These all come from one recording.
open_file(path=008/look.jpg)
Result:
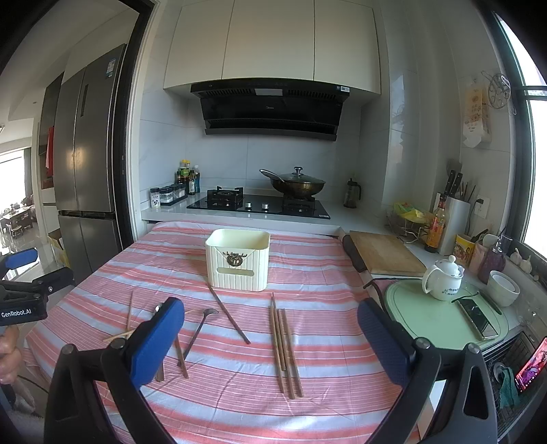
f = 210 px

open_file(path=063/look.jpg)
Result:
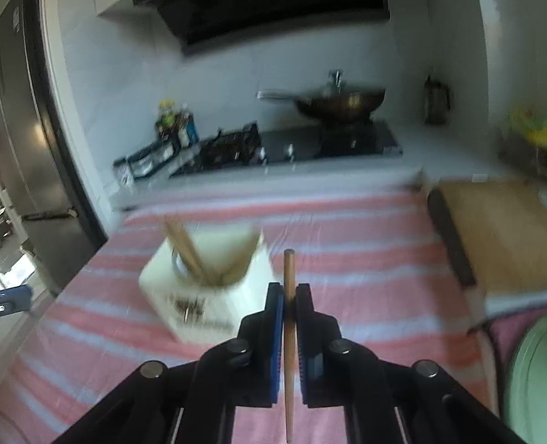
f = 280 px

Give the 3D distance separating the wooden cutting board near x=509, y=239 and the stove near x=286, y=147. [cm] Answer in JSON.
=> {"estimate_cm": 65.5}
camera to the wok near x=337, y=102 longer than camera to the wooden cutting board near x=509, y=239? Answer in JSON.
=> {"estimate": true}
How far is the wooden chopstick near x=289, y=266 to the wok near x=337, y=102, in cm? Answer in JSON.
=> {"estimate_cm": 74.4}
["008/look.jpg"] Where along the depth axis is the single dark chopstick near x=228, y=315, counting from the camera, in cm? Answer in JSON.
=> {"estimate_cm": 44.8}
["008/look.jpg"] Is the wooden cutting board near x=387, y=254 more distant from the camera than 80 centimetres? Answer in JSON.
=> {"estimate": false}
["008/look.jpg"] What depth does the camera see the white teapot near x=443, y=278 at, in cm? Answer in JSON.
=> {"estimate_cm": 36.5}
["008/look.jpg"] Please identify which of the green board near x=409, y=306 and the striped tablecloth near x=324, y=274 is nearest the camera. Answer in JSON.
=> {"estimate": "green board"}
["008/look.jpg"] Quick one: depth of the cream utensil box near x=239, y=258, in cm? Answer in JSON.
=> {"estimate_cm": 51.0}
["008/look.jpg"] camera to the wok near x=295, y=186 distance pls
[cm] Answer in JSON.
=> {"estimate_cm": 106.9}
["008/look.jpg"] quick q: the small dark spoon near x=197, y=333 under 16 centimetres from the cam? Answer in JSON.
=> {"estimate": false}
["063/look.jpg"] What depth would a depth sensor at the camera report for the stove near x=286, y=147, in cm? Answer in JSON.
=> {"estimate_cm": 82.6}
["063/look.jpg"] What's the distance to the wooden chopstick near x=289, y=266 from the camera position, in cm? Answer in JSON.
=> {"estimate_cm": 13.0}
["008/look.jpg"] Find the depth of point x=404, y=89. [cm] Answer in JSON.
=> {"estimate_cm": 72.3}
